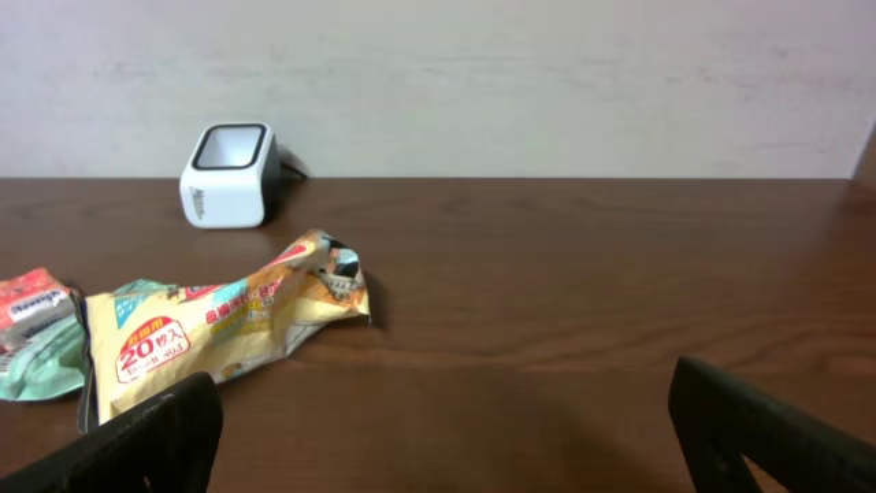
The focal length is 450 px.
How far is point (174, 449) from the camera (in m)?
0.08
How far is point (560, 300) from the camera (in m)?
0.38
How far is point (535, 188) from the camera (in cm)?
57.5
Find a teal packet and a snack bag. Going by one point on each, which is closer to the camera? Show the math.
Teal packet: pixel (44, 364), depth ≈ 29.1 cm
Snack bag: pixel (171, 330), depth ≈ 25.5 cm
Compare the depths: 25.5 < 29.1
Closer: snack bag
